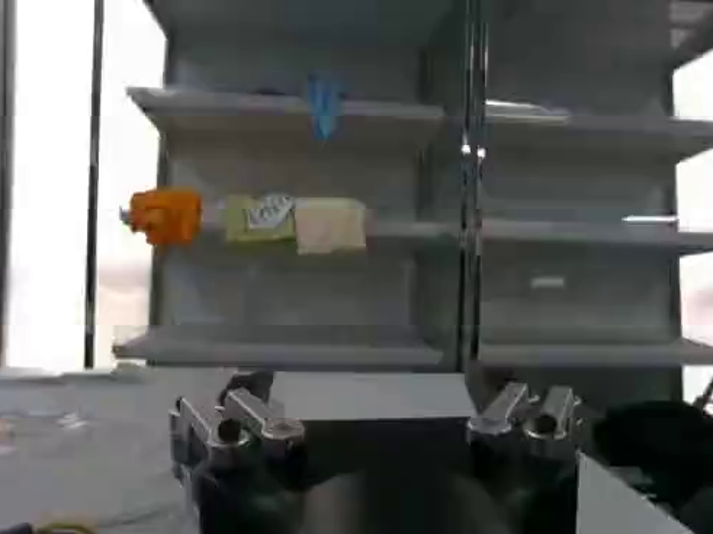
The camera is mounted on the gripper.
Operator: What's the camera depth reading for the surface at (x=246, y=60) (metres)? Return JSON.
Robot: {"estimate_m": 1.74}
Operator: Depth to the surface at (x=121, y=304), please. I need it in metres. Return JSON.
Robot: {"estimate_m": 1.85}
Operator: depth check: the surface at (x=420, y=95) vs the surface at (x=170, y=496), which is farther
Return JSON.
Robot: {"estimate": "surface at (x=420, y=95)"}
